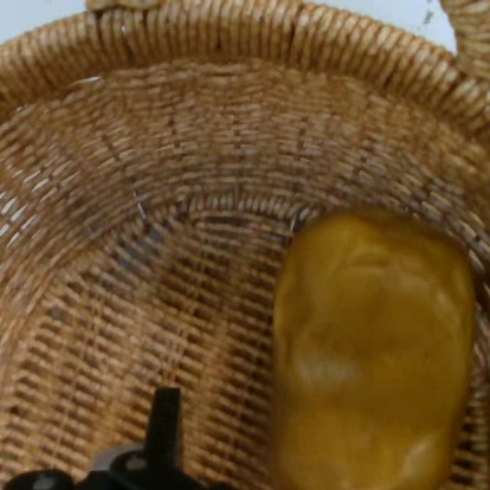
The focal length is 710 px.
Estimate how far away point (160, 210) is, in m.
0.252
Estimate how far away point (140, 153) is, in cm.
23.7
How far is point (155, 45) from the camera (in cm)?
19.2
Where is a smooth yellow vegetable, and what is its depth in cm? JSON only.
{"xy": [371, 362], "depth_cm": 18.9}
